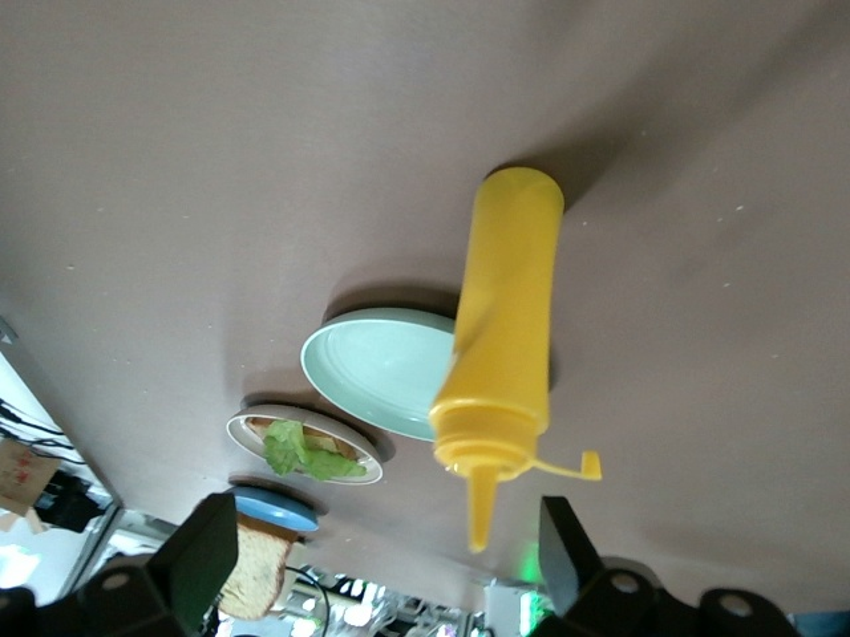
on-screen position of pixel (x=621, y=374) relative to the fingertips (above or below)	above
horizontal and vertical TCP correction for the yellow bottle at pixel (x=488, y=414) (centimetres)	right by 3.2; up by 2.5
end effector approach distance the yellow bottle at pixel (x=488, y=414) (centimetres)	1.9
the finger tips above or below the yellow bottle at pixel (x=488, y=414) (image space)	below
